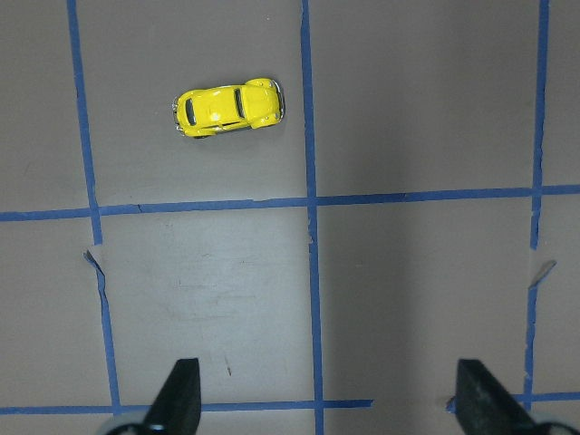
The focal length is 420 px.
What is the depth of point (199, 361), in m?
0.483
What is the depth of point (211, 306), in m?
0.472
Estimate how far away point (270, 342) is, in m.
0.477
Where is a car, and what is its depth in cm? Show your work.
Location: (252, 104)
Opposite edges: (174, 117), (283, 98)
Apparent span = sqrt((283 - 174)^2 + (117 - 98)^2) = 111 px
Actual span: about 11.2 cm
Distance = focal length * actual span / apparent span = 420 * 11.2 / 111 = 42.4 cm
